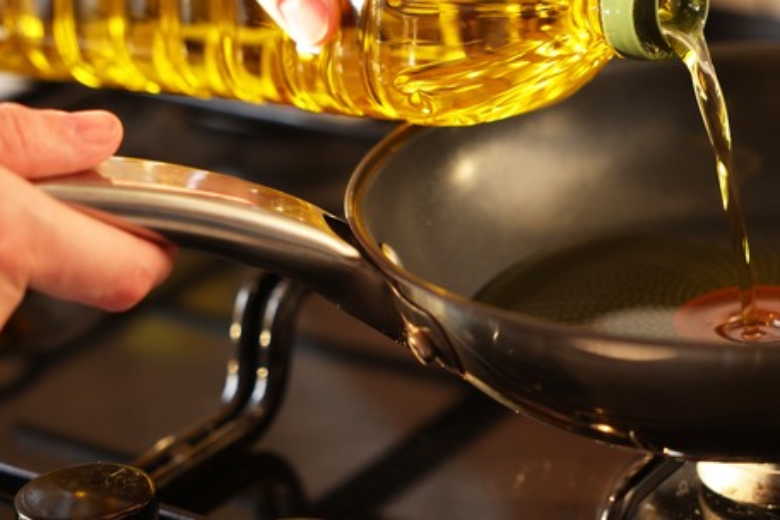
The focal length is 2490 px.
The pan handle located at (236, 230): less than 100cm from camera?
Yes
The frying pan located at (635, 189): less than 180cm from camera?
Yes
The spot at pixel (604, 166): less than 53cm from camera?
No
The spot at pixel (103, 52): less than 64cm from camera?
No
